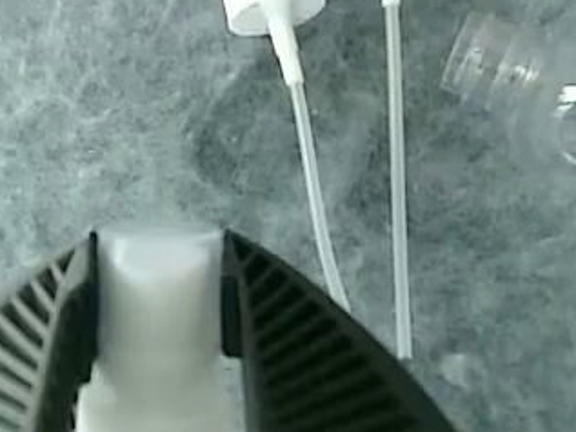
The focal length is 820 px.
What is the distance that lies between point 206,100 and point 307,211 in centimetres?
3.7

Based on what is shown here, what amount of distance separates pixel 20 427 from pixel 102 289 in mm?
39

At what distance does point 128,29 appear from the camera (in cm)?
20.0

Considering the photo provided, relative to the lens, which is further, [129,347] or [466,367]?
[466,367]

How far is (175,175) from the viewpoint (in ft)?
0.649

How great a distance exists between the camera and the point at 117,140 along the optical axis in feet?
0.654

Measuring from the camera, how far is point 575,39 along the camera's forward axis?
0.192 meters

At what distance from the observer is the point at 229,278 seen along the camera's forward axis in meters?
0.127

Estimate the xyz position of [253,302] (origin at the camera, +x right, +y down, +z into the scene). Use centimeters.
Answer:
(-0.5, 1.3, 12.0)

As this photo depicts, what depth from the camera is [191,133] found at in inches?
7.78

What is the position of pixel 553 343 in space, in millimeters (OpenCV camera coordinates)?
(58, 28, 190)

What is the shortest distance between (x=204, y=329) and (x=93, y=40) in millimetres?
99

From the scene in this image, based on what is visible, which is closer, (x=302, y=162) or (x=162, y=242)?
(x=162, y=242)

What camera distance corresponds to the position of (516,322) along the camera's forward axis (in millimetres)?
191

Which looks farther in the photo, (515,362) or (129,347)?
(515,362)

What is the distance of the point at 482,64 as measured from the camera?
0.193m

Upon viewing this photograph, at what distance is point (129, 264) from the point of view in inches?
5.00

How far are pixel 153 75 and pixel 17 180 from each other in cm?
4.4

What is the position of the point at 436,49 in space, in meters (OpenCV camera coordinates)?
(0.035, -0.039, 0.194)

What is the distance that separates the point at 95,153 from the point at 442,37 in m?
0.088
